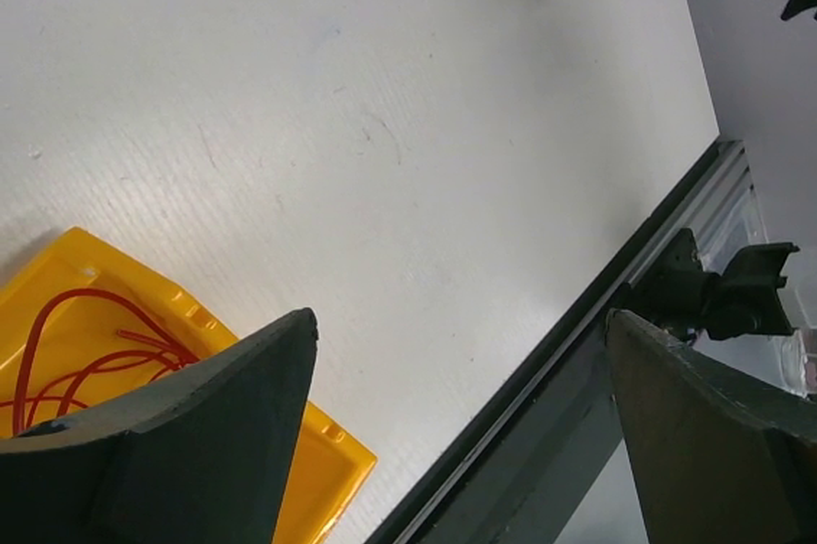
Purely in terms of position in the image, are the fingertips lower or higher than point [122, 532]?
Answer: Higher.
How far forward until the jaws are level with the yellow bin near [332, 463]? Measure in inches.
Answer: 0.8in.
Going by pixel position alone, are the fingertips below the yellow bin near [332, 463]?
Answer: No.
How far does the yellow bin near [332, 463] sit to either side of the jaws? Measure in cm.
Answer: Left 6.6cm.
